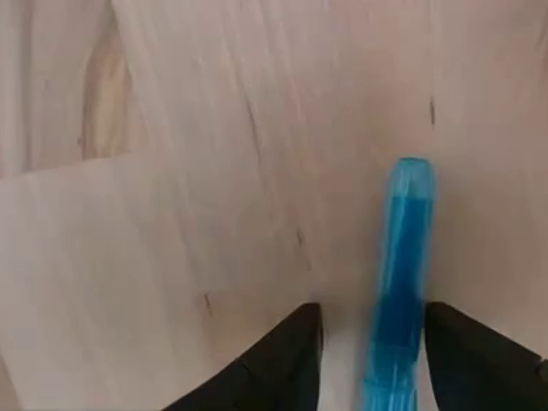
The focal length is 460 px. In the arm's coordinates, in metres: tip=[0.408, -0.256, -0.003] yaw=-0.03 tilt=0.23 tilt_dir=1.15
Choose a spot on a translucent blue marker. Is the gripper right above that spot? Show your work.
Translucent blue marker: at (397, 298)
Going straight down, the gripper lands at: (376, 327)
Offset right in the image ~ 0.004 m
Offset up in the image ~ 0.008 m
Image right, in the arm's axes = (cos(yaw), sin(yaw)) = (cos(-0.03), sin(-0.03)) = (1.000, -0.030)
Image up, in the arm's axes = (-sin(yaw), cos(yaw)) = (0.030, 1.000)
Move = offset right * image right + offset up * image up = 0.004 * (1.000, -0.030) + 0.008 * (0.030, 1.000) = (0.004, 0.008) m
Target = tip + move = (0.408, -0.256) + (0.004, 0.008) = (0.412, -0.248) m
Distance to move = sqrt(0.004**2 + 0.008**2) = 0.009 m
Lined up (within 0.02 m)? 0.009 < 0.02, so yes
